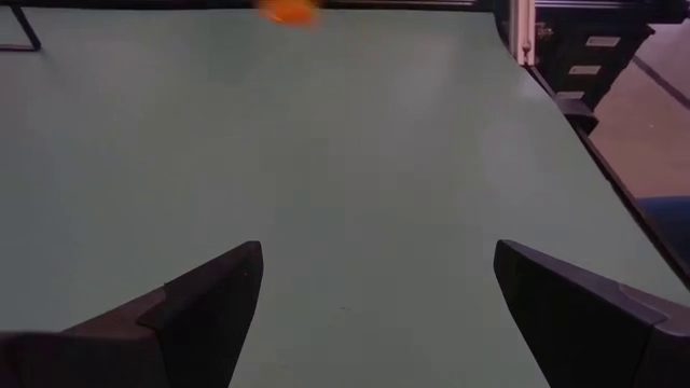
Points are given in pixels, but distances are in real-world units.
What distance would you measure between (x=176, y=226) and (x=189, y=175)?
0.153ft

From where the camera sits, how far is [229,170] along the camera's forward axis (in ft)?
0.87

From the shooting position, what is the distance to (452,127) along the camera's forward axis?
308mm

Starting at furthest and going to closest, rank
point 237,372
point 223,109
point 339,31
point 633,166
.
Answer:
point 633,166 → point 339,31 → point 223,109 → point 237,372

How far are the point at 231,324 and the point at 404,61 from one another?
35.0cm

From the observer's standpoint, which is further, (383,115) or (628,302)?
(383,115)

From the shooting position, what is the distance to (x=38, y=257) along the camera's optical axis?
21.3 centimetres

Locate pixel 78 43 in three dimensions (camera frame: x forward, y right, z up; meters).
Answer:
(0.372, -0.291, 0.166)

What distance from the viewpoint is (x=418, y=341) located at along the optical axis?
0.628ft

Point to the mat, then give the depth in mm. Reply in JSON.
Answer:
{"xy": [377, 291], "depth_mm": 208}

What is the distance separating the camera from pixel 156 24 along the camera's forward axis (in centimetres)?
40.5

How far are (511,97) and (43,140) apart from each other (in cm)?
41.2

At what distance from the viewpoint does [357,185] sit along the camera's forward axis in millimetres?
261

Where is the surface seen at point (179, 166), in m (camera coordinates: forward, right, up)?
(0.266, -0.129, 0.024)

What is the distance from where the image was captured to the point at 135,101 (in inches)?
12.36

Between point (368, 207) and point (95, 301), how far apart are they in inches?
6.89

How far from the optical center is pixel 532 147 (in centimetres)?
29.4

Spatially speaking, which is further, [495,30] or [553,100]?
[495,30]
